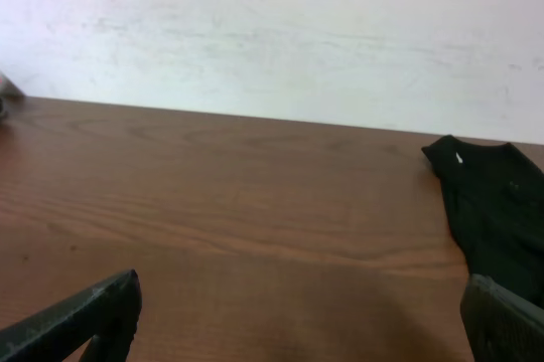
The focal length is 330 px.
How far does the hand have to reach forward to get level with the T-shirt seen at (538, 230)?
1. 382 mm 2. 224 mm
2

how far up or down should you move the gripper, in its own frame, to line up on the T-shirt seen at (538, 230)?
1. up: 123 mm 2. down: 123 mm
2

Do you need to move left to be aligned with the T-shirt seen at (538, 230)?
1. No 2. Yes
1

